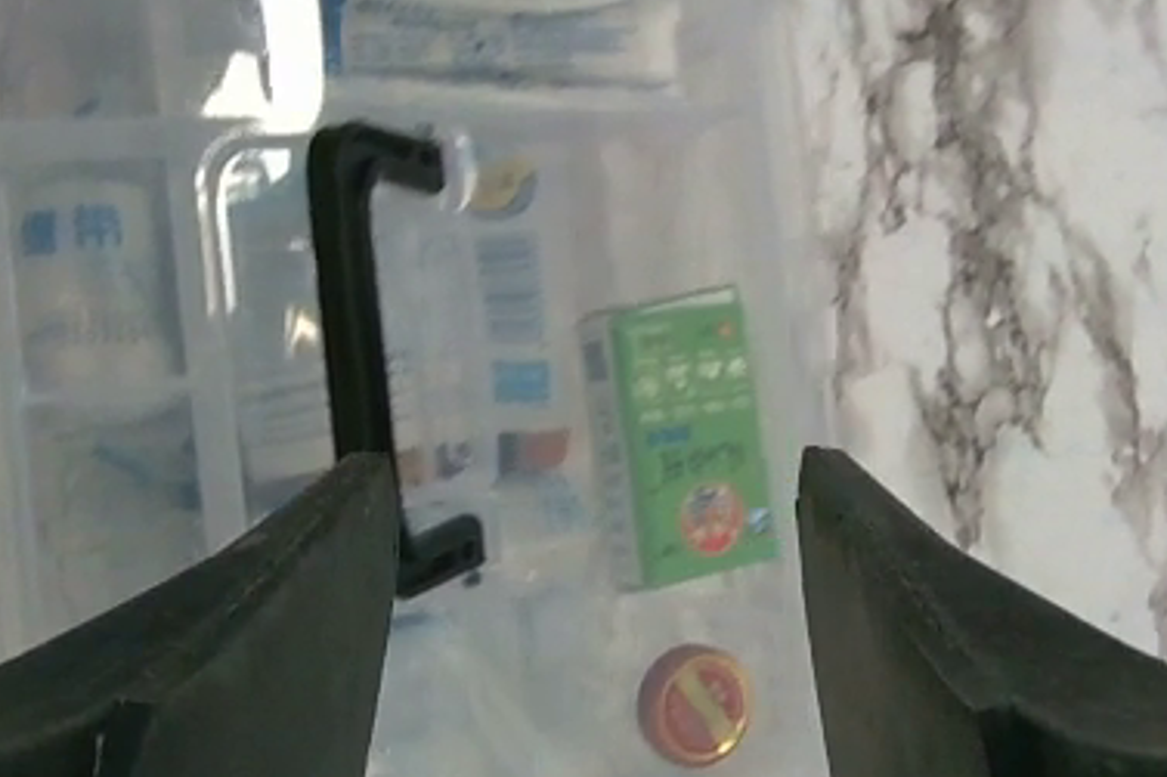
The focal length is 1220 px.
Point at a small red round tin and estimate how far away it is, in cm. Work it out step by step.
Position in the image: (698, 707)
Opposite edges: (694, 645), (694, 766)
Size in pixels = 766 - 645 = 121 px
Actual size ≈ 2.4 cm
Depth = focal length · actual size / size in pixels = 1220 · 2.4 / 121 = 24.2 cm
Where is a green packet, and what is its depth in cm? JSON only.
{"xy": [676, 441], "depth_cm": 25.2}
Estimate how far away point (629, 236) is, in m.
0.251
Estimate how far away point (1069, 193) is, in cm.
48.4
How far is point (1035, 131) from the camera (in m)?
0.479
